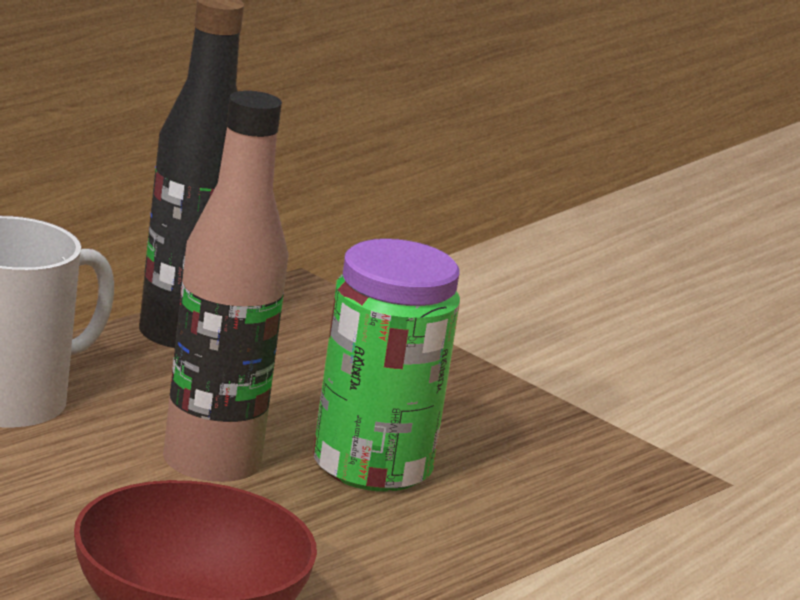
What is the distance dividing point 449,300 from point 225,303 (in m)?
0.134

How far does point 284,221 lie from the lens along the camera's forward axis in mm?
3648

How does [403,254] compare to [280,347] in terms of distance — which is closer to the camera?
[403,254]

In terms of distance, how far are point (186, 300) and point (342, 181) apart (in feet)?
7.819

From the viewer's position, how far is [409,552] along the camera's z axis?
144.1 cm

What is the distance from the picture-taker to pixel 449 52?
177.74 inches

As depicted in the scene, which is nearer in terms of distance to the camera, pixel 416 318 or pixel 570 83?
pixel 416 318

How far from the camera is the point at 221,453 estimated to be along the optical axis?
148.1 cm

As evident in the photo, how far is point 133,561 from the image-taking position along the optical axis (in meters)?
1.366

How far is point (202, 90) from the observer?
1.596m

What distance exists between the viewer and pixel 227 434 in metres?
1.476

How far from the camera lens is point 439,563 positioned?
4.704 ft

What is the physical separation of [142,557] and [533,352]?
1.440 ft

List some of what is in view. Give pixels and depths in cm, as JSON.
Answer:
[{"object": "mug", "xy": [42, 316], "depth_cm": 149.4}, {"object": "bottle", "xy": [230, 307], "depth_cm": 144.3}]

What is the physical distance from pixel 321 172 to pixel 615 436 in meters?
2.269

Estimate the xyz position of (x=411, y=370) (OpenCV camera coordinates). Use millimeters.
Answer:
(7, 41, 1469)

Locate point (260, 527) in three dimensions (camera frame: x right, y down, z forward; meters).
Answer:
(-0.077, 0.126, 1.379)

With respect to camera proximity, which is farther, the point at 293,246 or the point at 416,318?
the point at 293,246
